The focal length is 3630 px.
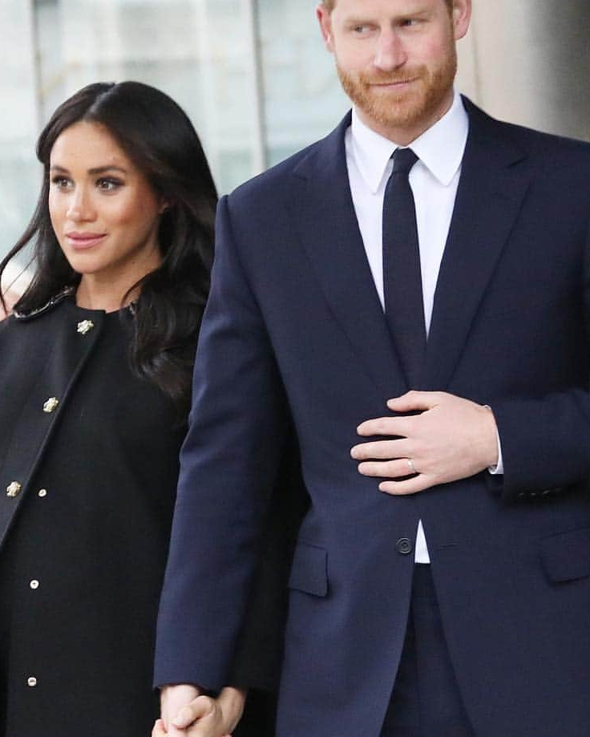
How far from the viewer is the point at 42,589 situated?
633cm

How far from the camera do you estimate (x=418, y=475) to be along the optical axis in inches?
198

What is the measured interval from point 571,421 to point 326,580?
1.54 ft

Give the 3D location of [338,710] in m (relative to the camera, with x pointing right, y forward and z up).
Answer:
(0.06, 5.09, -0.48)

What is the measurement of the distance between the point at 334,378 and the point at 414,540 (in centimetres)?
33

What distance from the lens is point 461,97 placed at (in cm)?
554

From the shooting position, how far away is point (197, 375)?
555 centimetres

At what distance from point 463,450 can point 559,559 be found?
21 cm

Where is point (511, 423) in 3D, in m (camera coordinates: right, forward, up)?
(0.30, 4.97, -0.07)

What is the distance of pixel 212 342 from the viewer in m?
5.51

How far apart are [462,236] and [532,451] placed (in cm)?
40

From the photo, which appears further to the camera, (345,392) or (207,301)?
(207,301)

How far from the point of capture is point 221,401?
17.7 ft

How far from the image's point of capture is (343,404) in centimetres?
523

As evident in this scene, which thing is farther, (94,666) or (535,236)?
(94,666)

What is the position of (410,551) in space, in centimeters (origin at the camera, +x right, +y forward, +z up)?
(16, 502, -25)

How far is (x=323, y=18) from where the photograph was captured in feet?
17.9

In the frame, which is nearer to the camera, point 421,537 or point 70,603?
point 421,537

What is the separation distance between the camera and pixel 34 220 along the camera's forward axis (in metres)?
6.88

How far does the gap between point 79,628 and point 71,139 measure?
888 millimetres

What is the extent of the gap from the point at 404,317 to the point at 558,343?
0.22 metres
